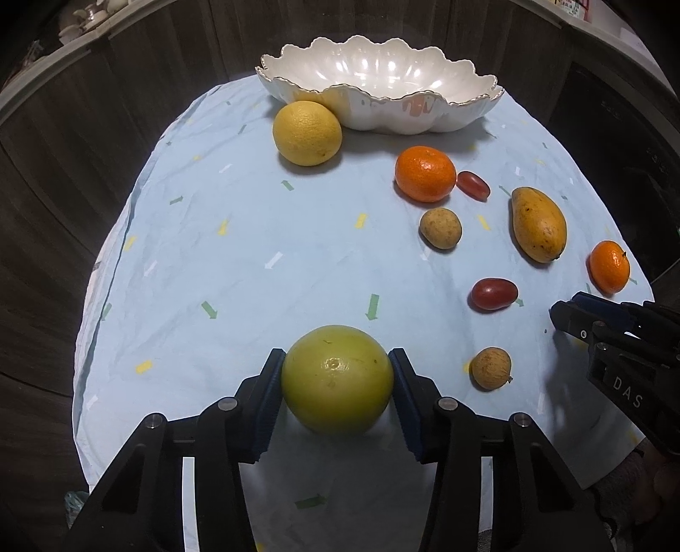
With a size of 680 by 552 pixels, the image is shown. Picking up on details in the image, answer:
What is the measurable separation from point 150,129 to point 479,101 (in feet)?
3.07

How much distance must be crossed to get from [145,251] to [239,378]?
0.13 m

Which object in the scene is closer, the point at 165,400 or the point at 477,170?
the point at 165,400

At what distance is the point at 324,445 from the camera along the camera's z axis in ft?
0.36

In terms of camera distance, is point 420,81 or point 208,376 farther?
point 420,81

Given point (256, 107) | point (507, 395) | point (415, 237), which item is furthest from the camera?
point (256, 107)

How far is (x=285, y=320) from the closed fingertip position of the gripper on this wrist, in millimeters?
34

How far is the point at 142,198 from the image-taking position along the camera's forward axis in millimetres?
192

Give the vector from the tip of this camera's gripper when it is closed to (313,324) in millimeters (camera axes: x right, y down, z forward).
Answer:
(-13, -16, 8)

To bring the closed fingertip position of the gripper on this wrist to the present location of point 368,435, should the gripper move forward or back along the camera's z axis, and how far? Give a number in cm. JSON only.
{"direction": "back", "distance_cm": 1.9}

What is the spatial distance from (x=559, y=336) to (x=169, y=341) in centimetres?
25.3

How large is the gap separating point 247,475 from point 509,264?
8.15 inches

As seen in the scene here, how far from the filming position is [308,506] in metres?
0.09

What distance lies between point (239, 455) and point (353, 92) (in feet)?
0.71

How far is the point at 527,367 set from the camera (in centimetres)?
12.2

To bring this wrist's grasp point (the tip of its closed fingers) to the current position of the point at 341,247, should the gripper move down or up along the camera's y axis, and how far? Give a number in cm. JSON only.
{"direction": "up", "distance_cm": 6.1}

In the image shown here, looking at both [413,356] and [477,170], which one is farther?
[477,170]

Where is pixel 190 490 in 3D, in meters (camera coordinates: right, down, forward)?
(-0.081, 0.110, 0.094)

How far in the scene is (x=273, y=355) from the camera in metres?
0.11

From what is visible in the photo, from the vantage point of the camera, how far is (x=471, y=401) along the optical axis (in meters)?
0.12

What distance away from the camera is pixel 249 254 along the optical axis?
160mm

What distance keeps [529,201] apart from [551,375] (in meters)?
0.12

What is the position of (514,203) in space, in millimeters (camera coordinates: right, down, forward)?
(140, -68, 166)

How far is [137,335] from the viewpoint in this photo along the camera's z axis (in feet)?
0.43

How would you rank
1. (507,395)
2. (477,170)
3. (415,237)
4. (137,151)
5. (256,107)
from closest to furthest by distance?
1. (507,395)
2. (415,237)
3. (477,170)
4. (256,107)
5. (137,151)

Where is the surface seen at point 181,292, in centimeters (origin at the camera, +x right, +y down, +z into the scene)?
(-10.1, 0.2, 14.7)

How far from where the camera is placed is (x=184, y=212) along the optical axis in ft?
0.59
